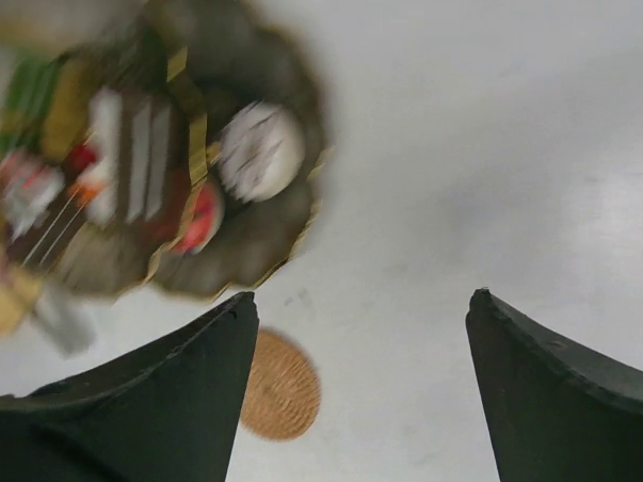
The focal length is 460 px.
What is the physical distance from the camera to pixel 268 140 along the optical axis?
1.111 feet

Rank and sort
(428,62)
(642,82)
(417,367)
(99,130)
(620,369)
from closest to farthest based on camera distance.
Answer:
(620,369), (99,130), (642,82), (428,62), (417,367)

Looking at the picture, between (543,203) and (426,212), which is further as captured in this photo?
(426,212)

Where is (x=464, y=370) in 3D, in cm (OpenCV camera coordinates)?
(10.9, 9.9, 34.0)

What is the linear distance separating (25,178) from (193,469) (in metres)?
0.246

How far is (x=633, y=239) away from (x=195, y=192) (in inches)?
10.77

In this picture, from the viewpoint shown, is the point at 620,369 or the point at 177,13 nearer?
the point at 620,369

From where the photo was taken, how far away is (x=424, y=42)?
0.329 metres

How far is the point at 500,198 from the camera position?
1.038 ft

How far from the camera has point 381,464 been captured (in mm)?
377

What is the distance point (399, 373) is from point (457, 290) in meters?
0.084

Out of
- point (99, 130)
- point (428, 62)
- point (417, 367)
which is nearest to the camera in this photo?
point (99, 130)

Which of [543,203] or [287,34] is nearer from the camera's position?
[543,203]

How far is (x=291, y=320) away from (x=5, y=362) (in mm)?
394

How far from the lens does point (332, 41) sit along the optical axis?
0.360 metres

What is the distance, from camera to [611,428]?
60 mm

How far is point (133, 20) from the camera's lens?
0.245 meters

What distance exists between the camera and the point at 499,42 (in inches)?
12.09

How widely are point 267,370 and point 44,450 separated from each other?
370 mm

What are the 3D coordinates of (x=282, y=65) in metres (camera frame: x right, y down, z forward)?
(-0.028, -0.130, 0.346)

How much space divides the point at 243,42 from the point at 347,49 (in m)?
0.079

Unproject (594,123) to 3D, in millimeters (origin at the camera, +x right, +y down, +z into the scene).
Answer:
(180, -78, 286)

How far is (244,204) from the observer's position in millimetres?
381
